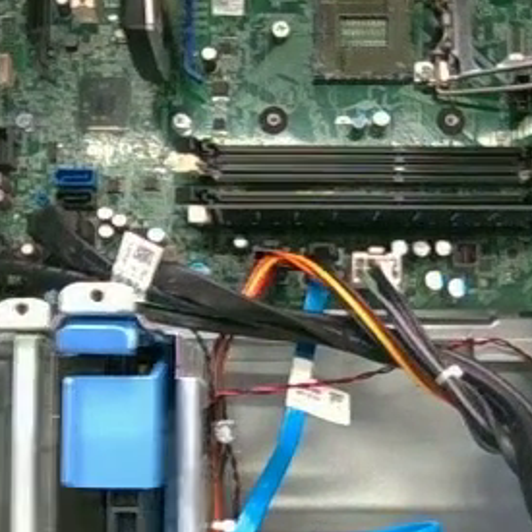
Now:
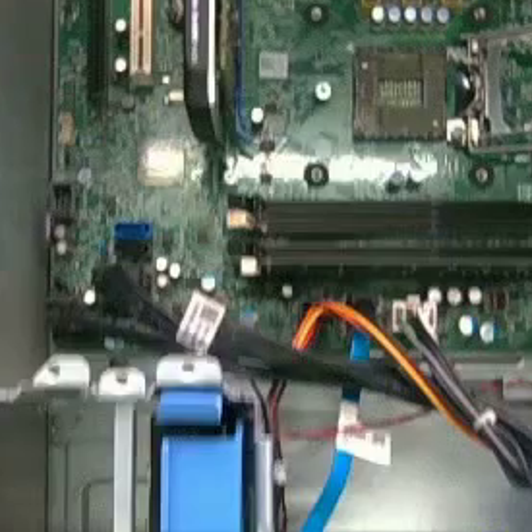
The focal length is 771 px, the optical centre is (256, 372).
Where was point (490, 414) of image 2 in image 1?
[455, 369]
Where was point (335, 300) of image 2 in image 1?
[291, 251]
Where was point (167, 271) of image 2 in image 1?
[110, 220]
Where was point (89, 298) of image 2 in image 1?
[27, 250]
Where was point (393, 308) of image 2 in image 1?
[354, 259]
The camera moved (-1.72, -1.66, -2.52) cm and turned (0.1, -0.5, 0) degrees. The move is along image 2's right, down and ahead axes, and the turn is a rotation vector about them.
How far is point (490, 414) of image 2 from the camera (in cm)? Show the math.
Match in image 1: (455, 369)
Lens distortion: small
Corrected for the turn = (455, 369) rotated by (-0.1, 0.5, 0) degrees = (462, 370)
Disparity in y = 370 - 414 = -44 px
Pixels from centre = 370 - 372 = -2 px
Depth = (focal length · move down - pixels from centre · move ahead) / disparity = (771 · (-1.66) - (-2) · (-2.52)) / (-44) = (-1279.86 - 5.04) / (-44) = -1284.9 / (-44) = 29.2 cm
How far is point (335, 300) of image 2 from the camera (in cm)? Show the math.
Match in image 1: (291, 251)
Lens distortion: small
Corrected for the turn = (291, 251) rotated by (-0.1, 0.5, 0) degrees = (298, 252)
Disparity in y = 252 - 300 = -48 px
Pixels from centre = 252 - 372 = -120 px
Depth = (focal length · move down - pixels from centre · move ahead) / disparity = (771 · (-1.66) - (-120) · (-2.52)) / (-48) = (-1279.86 - 302.4) / (-48) = -1582.26 / (-48) = 33.0 cm
